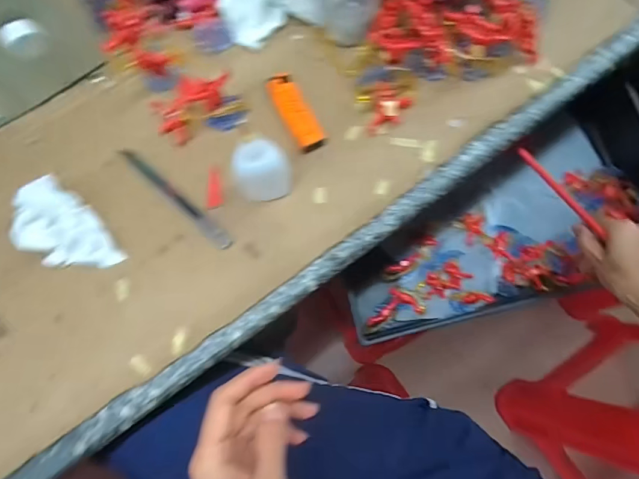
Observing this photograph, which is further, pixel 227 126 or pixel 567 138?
pixel 567 138

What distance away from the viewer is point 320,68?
0.38 meters

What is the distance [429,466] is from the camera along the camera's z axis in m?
0.38

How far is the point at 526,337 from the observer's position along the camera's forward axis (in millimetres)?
1018

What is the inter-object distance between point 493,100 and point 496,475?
1.137 ft

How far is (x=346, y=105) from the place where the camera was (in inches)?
14.72

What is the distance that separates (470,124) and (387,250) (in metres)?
0.28

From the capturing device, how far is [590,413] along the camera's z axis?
0.79 metres

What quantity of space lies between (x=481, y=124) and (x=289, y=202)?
0.20 metres

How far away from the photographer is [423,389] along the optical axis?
3.359ft

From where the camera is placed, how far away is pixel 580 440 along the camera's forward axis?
31.90 inches

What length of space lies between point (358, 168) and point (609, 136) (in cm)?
51.0

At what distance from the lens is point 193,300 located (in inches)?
13.29

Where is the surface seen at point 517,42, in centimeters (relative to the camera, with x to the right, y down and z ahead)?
(18.3, -18.2, 36.9)

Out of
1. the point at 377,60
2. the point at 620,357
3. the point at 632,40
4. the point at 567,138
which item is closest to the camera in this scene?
the point at 377,60

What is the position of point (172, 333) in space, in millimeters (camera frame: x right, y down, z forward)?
(-120, 77, 329)

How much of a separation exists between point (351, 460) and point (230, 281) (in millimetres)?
222

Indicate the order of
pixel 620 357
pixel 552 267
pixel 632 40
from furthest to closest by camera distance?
pixel 620 357, pixel 552 267, pixel 632 40

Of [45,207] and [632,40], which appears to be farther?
[632,40]

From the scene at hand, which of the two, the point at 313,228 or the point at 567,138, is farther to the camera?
the point at 567,138

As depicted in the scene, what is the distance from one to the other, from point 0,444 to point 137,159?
0.826ft

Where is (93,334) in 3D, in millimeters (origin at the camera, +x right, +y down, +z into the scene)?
(-185, 78, 328)

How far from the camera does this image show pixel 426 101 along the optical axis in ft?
1.25
